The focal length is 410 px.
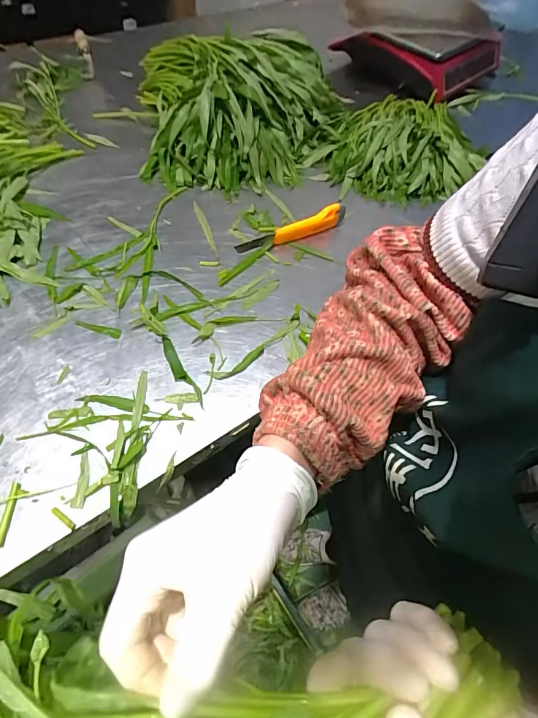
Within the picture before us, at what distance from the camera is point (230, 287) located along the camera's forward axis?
606 mm

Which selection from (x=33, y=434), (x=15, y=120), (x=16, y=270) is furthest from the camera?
(x=15, y=120)

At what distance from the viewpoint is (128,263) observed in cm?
62.0

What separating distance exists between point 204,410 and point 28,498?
0.675ft

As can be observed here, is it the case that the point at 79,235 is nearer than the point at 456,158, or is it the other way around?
the point at 79,235

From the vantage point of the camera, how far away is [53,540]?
400mm

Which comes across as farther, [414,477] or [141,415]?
[141,415]

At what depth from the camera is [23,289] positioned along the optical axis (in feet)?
1.893

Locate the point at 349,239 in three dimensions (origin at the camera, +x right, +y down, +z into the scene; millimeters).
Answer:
(140, -209, 710)

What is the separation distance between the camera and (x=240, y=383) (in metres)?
0.515

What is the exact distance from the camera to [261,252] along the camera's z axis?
64.5 centimetres

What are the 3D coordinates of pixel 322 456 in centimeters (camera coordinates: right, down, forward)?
(3.1, 5.8, 24.0)

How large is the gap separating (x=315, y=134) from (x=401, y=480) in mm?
770

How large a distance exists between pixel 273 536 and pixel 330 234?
580mm

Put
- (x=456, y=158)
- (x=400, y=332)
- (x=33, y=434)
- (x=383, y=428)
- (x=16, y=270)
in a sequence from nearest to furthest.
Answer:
(x=383, y=428), (x=400, y=332), (x=33, y=434), (x=16, y=270), (x=456, y=158)

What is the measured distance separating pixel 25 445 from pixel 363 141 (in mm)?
732

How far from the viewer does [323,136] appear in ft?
2.720

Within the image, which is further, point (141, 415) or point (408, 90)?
point (408, 90)

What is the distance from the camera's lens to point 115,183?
2.426ft

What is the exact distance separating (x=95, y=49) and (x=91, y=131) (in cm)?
49.4

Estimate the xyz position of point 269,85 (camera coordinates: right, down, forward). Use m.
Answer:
(0.001, -0.563, 0.835)

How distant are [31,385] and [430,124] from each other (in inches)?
32.02

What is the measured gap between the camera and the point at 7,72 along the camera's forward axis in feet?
3.040
